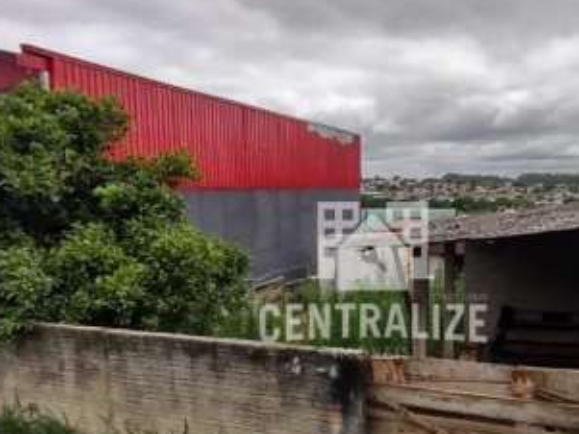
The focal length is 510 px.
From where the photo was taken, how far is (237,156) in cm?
1144

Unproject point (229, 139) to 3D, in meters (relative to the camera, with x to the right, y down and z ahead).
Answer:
(-1.13, -1.56, 11.28)

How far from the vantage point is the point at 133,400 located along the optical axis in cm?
400

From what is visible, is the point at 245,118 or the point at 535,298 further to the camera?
the point at 245,118

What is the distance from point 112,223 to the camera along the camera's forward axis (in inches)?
201

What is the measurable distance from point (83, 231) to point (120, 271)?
2.04 feet

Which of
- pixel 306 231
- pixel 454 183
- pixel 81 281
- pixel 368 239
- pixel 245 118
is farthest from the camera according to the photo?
pixel 454 183

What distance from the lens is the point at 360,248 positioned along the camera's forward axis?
30.9 feet

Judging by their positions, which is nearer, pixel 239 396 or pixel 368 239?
pixel 239 396

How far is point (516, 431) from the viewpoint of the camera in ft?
9.08

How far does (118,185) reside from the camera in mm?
5066

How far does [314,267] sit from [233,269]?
913 centimetres

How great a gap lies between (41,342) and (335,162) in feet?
40.2

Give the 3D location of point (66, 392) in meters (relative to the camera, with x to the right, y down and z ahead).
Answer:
(-1.77, 1.46, 4.33)

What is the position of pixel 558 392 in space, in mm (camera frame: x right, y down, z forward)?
(1627, 1060, 2729)

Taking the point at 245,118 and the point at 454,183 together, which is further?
the point at 454,183

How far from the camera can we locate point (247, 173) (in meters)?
11.7

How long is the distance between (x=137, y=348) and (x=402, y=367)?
6.62 feet

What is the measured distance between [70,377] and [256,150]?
8341 mm

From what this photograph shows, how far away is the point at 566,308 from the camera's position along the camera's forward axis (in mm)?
7582

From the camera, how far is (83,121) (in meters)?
5.32

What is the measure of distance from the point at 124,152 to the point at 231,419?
20.1 feet

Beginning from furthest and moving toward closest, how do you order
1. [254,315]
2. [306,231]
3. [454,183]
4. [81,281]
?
[454,183] → [306,231] → [254,315] → [81,281]
